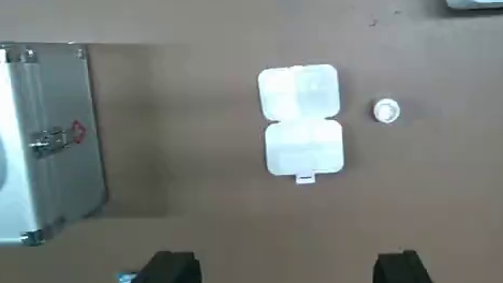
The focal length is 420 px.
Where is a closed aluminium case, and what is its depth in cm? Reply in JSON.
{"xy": [23, 142], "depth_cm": 48.4}
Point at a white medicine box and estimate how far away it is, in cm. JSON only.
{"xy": [300, 121], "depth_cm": 59.6}
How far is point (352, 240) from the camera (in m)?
0.639
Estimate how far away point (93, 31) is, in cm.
60.7
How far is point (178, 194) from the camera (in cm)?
64.7
